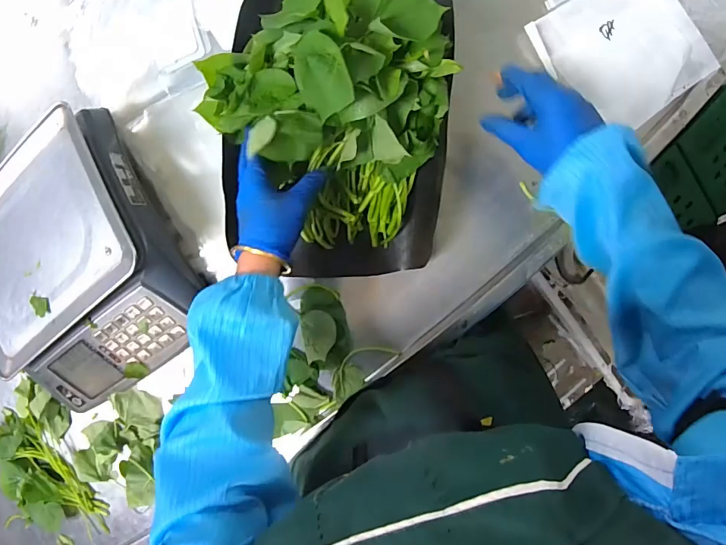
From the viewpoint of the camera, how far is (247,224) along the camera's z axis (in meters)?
0.434

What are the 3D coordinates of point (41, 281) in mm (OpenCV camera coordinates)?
(-411, 21, 493)

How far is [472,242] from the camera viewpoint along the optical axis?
0.549 metres

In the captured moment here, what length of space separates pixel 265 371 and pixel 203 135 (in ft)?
1.101

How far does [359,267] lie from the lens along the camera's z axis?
560 mm

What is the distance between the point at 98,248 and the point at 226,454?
0.292m

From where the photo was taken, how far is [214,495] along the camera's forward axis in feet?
1.039

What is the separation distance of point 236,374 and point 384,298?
0.810 ft

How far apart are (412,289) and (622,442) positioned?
37.9 cm

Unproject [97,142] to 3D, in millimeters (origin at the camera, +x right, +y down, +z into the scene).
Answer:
(-327, -151, 487)

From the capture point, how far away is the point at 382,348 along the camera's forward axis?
579mm

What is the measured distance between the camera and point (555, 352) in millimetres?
1295

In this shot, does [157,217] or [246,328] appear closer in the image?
[246,328]

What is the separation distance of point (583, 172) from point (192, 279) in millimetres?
450

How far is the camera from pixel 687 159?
0.623 m

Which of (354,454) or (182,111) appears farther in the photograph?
(182,111)

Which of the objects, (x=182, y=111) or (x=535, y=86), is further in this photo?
(x=182, y=111)

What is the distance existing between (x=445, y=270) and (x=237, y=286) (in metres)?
0.265

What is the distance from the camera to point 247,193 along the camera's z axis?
1.446 feet

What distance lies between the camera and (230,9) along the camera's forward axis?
1.668 ft

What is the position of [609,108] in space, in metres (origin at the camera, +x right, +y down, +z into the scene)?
(0.318, -0.205, 0.511)
